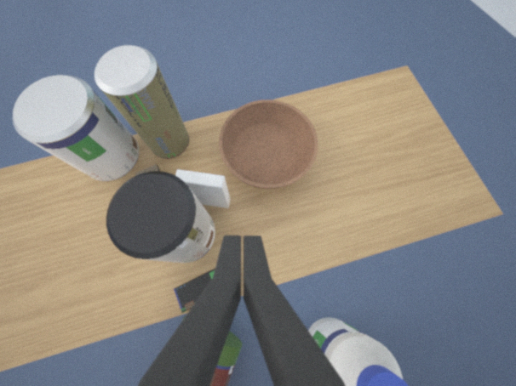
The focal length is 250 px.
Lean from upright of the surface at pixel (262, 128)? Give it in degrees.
about 90 deg

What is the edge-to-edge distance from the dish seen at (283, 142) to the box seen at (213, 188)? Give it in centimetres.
about 1.9 cm

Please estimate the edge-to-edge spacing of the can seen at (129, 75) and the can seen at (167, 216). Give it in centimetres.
about 6.6 cm

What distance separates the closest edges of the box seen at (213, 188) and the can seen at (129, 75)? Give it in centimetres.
about 5.5 cm

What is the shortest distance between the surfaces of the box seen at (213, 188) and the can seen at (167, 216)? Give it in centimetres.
about 0.4 cm

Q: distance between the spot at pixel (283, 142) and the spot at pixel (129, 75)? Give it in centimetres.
about 19.4 cm

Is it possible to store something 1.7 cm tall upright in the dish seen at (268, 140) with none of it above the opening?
yes

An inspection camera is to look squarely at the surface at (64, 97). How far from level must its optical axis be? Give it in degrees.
about 90 deg

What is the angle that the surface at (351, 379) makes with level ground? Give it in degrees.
about 58 deg

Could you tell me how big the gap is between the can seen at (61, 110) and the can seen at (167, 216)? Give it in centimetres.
about 7.8 cm

